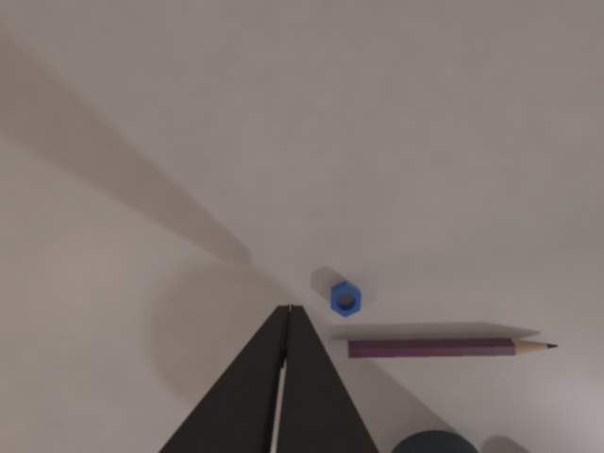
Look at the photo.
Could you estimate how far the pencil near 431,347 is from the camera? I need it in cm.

15.7 centimeters

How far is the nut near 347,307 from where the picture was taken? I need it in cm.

16.2 centimeters

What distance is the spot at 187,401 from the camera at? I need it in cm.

18.0 centimeters

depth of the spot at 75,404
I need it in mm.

185 millimeters

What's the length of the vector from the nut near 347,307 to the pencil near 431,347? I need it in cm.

4.9 centimeters

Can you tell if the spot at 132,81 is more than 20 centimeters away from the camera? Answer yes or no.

no

